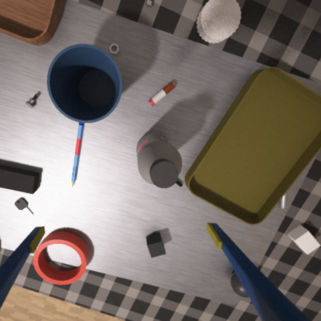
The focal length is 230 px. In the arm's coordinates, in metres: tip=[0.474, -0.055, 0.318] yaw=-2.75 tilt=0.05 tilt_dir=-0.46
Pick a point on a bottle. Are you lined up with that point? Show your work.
Bottle: pixel (158, 160)
Where the gripper would land: (129, 152)
Error right in the image ≈ 0.033 m
Error up in the image ≈ 0.019 m, after correcting for the viewing angle (in raw pixels, the point is below the landing spot)
Image right, in the arm's axes = (cos(yaw), sin(yaw)) = (cos(-2.75), sin(-2.75)) = (-0.924, -0.382)
Image up, in the arm's axes = (-sin(yaw), cos(yaw)) = (0.382, -0.924)
Move = error right * image right + error up * image up = 0.033 * (-0.924, -0.382) + 0.019 * (0.382, -0.924) = (-0.023, -0.030) m
Goal = tip + move = (0.474, -0.055) + (-0.023, -0.030) = (0.451, -0.085) m
Length of the move = sqrt((-0.023)^2 + (-0.030)^2) = 0.038 m
Lined up (within 0.02 m)? 0.038 >= 0.02, so no
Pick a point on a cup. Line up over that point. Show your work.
Cup: pixel (84, 83)
Where the gripper would land: (129, 152)
Error right in the image ≈ -0.066 m
Error up in the image ≈ 0.107 m
Image right, in the arm's axes = (cos(yaw), sin(yaw)) = (cos(-2.75), sin(-2.75)) = (-0.924, -0.382)
Image up, in the arm's axes = (-sin(yaw), cos(yaw)) = (0.382, -0.924)
Move = error right * image right + error up * image up = -0.066 * (-0.924, -0.382) + 0.107 * (0.382, -0.924) = (0.102, -0.074) m
Goal = tip + move = (0.474, -0.055) + (0.102, -0.074) = (0.576, -0.129) m
Length of the move = sqrt(0.102^2 + (-0.074)^2) = 0.126 m
Lined up before the move (within 0.02 m)? 0.126 >= 0.02, so no
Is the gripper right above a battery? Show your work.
Battery: pixel (162, 93)
Where the gripper would land: (129, 152)
Error right in the image ≈ 0.049 m
Error up in the image ≈ 0.091 m
Image right, in the arm's axes = (cos(yaw), sin(yaw)) = (cos(-2.75), sin(-2.75)) = (-0.924, -0.382)
Image up, in the arm's axes = (-sin(yaw), cos(yaw)) = (0.382, -0.924)
Move = error right * image right + error up * image up = 0.049 * (-0.924, -0.382) + 0.091 * (0.382, -0.924) = (-0.011, -0.103) m
Goal = tip + move = (0.474, -0.055) + (-0.011, -0.103) = (0.463, -0.158) m
Length of the move = sqrt((-0.011)^2 + (-0.103)^2) = 0.104 m
Lined up (within 0.02 m)? 0.104 >= 0.02, so no
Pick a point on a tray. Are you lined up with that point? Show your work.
Tray: pixel (262, 145)
Where the gripper would land: (129, 152)
Error right in the image ≈ 0.212 m
Error up in the image ≈ 0.011 m
Image right, in the arm's axes = (cos(yaw), sin(yaw)) = (cos(-2.75), sin(-2.75)) = (-0.924, -0.382)
Image up, in the arm's axes = (-sin(yaw), cos(yaw)) = (0.382, -0.924)
Move = error right * image right + error up * image up = 0.212 * (-0.924, -0.382) + 0.011 * (0.382, -0.924) = (-0.192, -0.091) m
Goal = tip + move = (0.474, -0.055) + (-0.192, -0.091) = (0.282, -0.146) m
Length of the move = sqrt((-0.192)^2 + (-0.091)^2) = 0.212 m
Lined up (within 0.02 m)? 0.212 >= 0.02, so no
